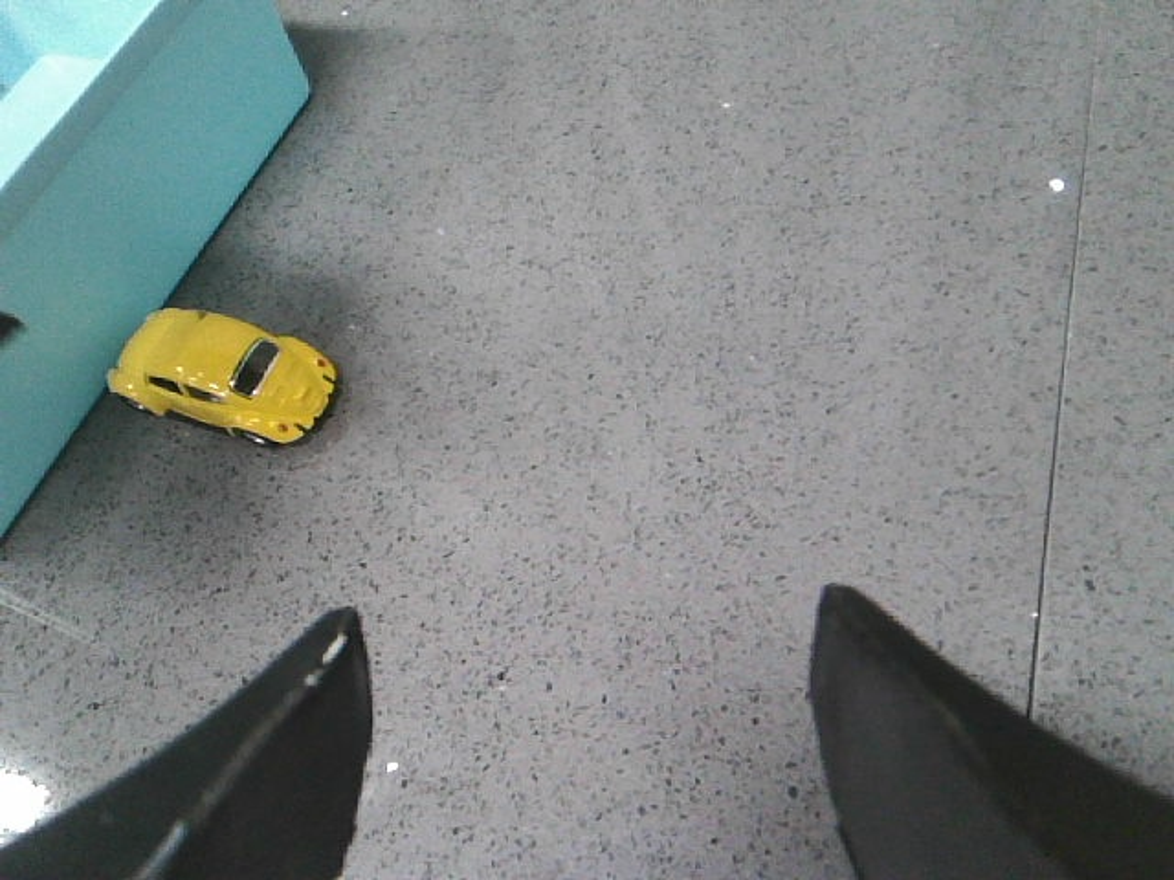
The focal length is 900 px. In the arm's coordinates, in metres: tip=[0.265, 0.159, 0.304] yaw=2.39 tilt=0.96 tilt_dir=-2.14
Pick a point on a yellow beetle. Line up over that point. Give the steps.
Yellow beetle: at (210, 367)
Going straight down, the gripper lands at: (772, 860)
Offset right in the picture ≈ -0.198 m
Offset up in the picture ≈ 0.185 m
Picture right, in the arm's axes = (cos(yaw), sin(yaw)) = (cos(2.39), sin(2.39)) = (-0.731, 0.683)
Picture up, in the arm's axes = (-sin(yaw), cos(yaw)) = (-0.683, -0.731)
Move = offset right × picture right + offset up × picture up = -0.198 × (-0.731, 0.683) + 0.185 × (-0.683, -0.731) = (0.018, -0.270) m
Goal = tip + move = (0.265, 0.159) + (0.018, -0.270) = (0.283, -0.111) m
Length of the move = √(0.018² + (-0.270)²) = 0.271 m
Lined up before moving (within 0.02 m)? 0.271 ≥ 0.02, so no
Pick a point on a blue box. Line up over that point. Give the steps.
Blue box: at (143, 109)
Going straight down, the gripper lands at: (772, 860)
Offset right in the picture ≈ -0.225 m
Offset up in the picture ≈ 0.300 m
Picture right, in the arm's axes = (cos(yaw), sin(yaw)) = (cos(2.39), sin(2.39)) = (-0.731, 0.683)
Picture up, in the arm's axes = (-sin(yaw), cos(yaw)) = (-0.683, -0.731)
Move = offset right × picture right + offset up × picture up = -0.225 × (-0.731, 0.683) + 0.300 × (-0.683, -0.731) = (-0.040, -0.373) m
Goal = tip + move = (0.265, 0.159) + (-0.040, -0.373) = (0.225, -0.214) m
Length of the move = √((-0.040)² + (-0.373)²) = 0.375 m
Lined up before moving (within 0.02 m)? 0.375 ≥ 0.02, so no
